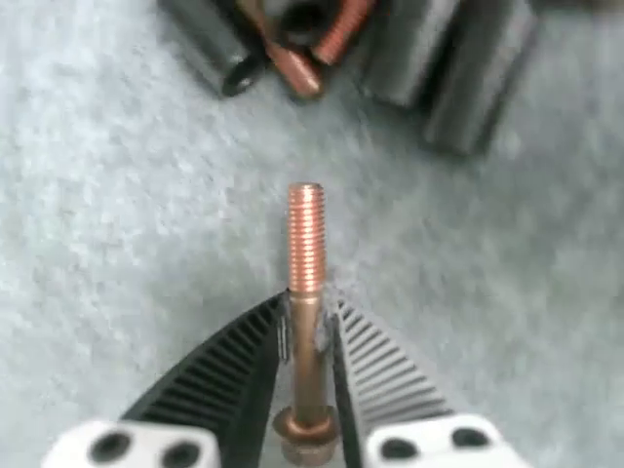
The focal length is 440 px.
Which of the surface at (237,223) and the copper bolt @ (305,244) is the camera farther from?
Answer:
I'd go with the surface at (237,223).
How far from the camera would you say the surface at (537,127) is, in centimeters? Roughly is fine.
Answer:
11 cm.
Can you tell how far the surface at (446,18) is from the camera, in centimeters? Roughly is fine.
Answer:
Close to 11 cm.
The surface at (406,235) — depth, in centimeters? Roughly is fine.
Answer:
It's roughly 13 cm from the lens.
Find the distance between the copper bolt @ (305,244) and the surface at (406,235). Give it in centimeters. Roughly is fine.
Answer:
Roughly 3 cm.
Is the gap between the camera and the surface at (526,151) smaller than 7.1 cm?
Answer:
No
